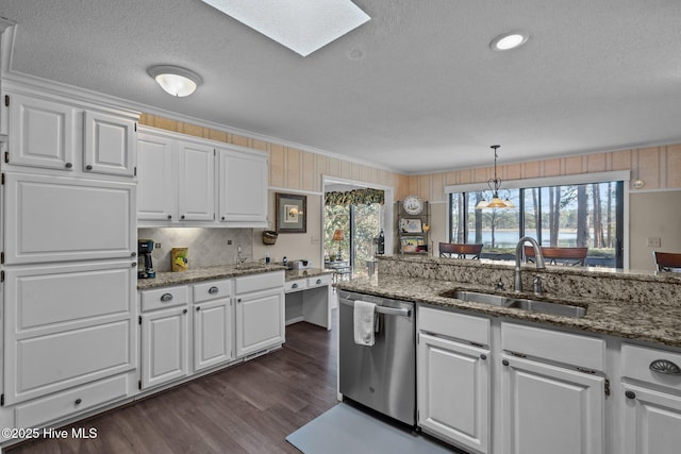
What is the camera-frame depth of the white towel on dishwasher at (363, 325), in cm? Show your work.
Edges: (365, 301), (363, 345)
Physical span across the line of sight ≈ 30.2 cm
Span in pixels = √((365 − 363)² + (345 − 301)²) = 44 px
Focal length ≈ 320 px
Distance from the camera = focal length × physical span ÷ span in pixels = 320 × 30.2 ÷ 44 = 219.6 cm
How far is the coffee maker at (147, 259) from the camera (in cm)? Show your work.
Edges: (146, 239), (146, 278)
Physical span across the line of sight ≈ 33.3 cm
Span in pixels = 278 − 239 = 39 px
Distance from the camera = focal length × physical span ÷ span in pixels = 320 × 33.3 ÷ 39 = 273.2 cm
